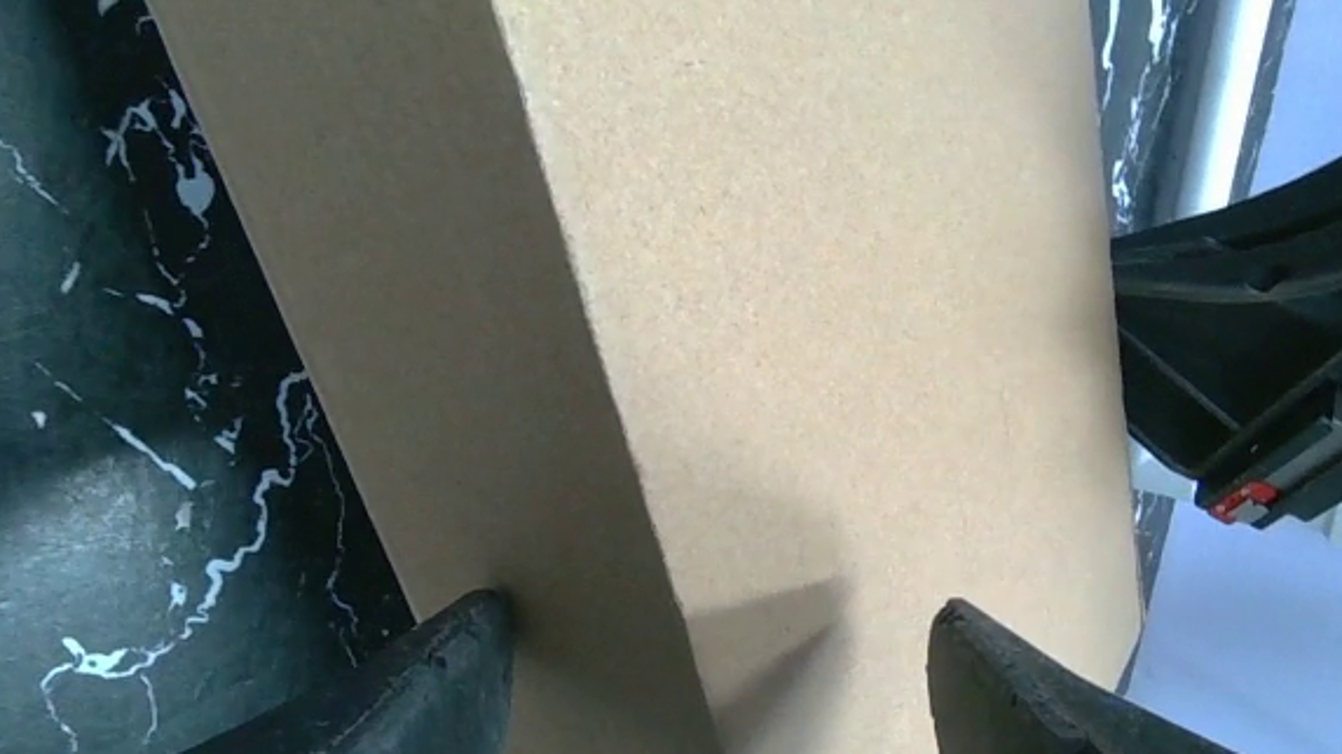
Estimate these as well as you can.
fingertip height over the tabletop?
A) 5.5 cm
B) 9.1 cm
B
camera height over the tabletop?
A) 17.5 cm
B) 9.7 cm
A
